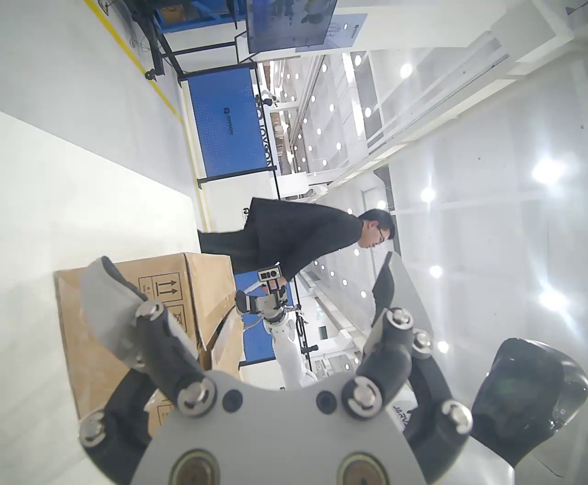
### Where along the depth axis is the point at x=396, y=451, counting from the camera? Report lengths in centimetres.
4.7 cm

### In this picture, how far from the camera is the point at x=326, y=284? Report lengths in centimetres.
809.4 cm

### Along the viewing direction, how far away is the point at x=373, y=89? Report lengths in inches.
175.6 in

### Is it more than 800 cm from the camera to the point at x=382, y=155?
No

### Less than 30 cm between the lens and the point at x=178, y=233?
No

